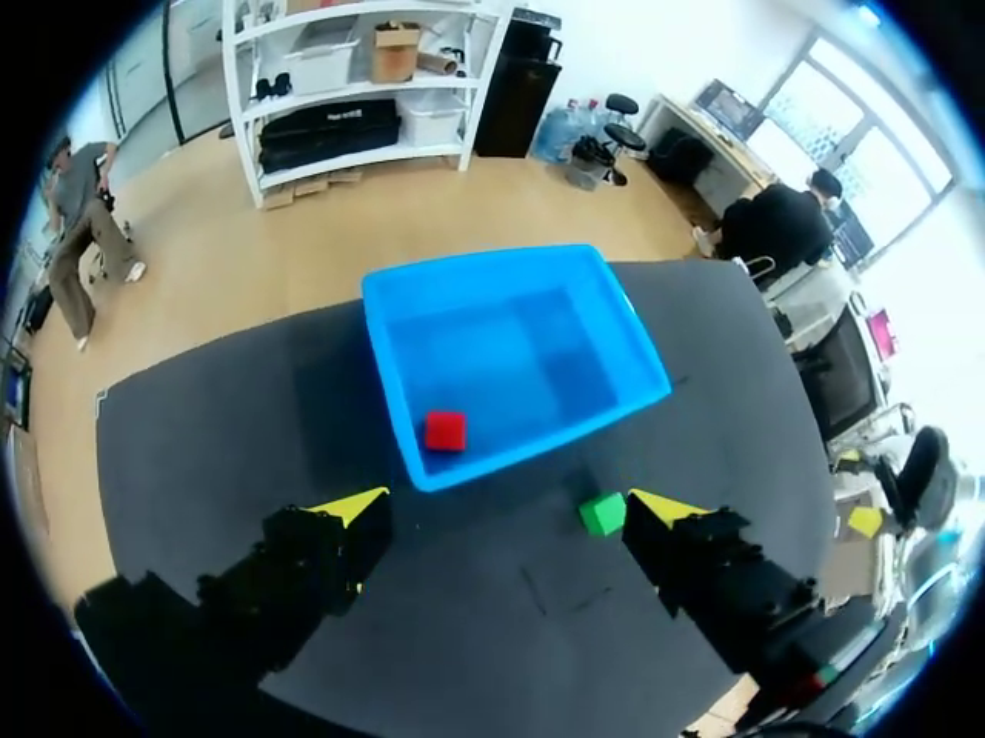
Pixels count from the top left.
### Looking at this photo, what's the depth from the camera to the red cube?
23.6 centimeters

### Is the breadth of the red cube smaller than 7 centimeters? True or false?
true

